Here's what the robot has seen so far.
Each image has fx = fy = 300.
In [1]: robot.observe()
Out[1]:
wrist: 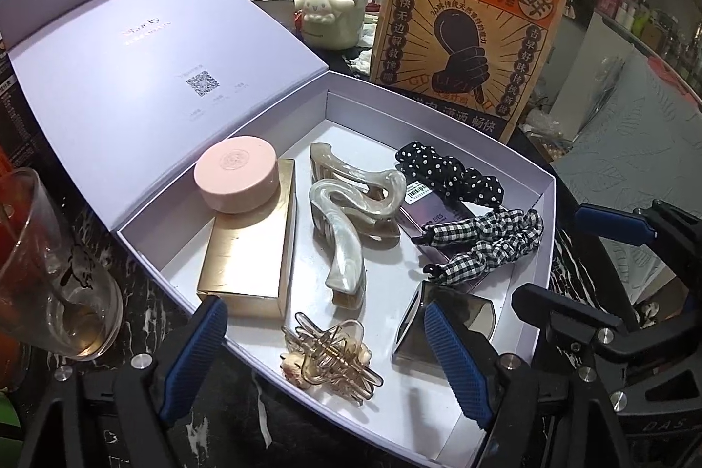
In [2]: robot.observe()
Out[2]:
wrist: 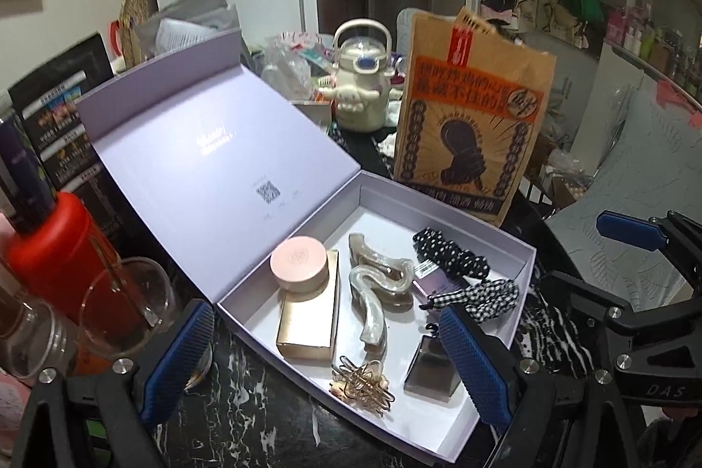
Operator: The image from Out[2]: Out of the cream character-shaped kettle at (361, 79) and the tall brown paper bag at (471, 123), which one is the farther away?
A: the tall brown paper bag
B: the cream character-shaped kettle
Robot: B: the cream character-shaped kettle
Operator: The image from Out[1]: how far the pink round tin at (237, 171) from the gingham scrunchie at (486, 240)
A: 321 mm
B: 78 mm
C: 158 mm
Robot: C: 158 mm
